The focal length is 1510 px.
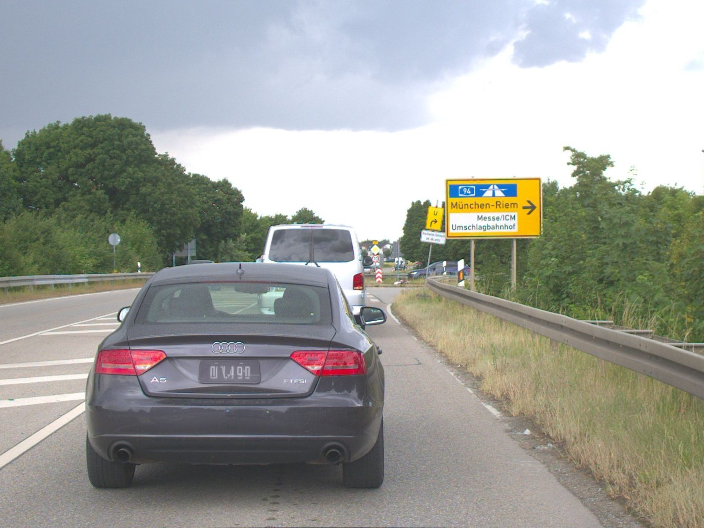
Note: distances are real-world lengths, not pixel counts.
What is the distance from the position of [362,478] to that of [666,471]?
6.15 ft

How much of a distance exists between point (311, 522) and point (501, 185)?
29.7m

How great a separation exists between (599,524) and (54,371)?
11.2m

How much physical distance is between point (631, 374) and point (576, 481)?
4.02 metres

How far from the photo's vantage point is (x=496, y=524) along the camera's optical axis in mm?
8345

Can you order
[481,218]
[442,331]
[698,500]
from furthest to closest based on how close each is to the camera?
1. [481,218]
2. [442,331]
3. [698,500]

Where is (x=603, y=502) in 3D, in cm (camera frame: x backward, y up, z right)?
(-903, -142, 150)

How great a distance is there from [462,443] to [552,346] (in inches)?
255

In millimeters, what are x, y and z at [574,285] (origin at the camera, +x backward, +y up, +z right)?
(-29083, -411, 4289)

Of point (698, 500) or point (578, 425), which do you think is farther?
point (578, 425)

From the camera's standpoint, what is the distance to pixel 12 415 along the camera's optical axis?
1342 centimetres

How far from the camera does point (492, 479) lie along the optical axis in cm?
997

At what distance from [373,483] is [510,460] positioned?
205 cm

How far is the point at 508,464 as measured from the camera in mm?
10644

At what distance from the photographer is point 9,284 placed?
4438 centimetres

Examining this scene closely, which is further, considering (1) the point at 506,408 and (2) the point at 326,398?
(1) the point at 506,408

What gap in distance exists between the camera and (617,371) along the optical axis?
14.1 meters

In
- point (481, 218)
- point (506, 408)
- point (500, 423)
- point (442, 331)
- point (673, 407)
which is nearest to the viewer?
point (673, 407)

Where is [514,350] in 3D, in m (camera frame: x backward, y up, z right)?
(-19.04, -1.08, 2.05)

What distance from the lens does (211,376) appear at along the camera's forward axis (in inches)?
334

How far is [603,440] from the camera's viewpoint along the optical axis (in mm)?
10682

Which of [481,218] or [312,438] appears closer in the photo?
[312,438]

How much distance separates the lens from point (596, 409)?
11.9m
